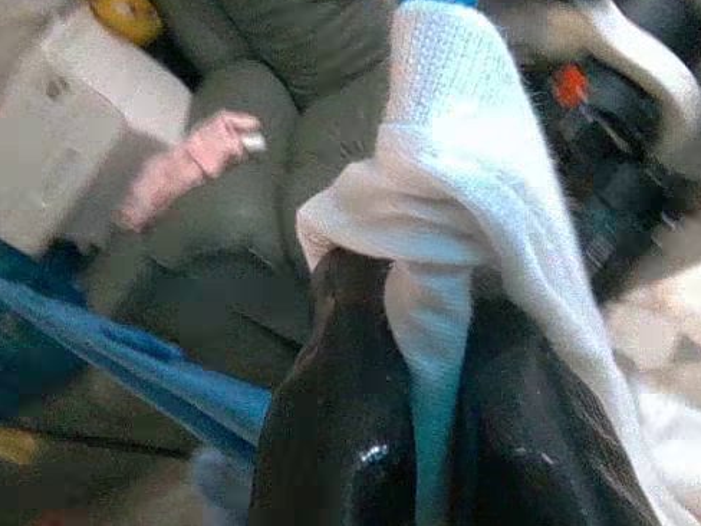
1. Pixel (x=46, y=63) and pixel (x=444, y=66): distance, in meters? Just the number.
1.103
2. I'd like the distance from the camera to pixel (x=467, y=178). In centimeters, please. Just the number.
6.3
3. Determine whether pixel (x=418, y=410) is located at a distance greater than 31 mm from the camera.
yes
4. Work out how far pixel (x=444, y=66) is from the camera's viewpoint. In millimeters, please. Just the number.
66
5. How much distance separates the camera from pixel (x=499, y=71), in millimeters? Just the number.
68
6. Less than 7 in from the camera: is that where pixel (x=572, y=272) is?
yes
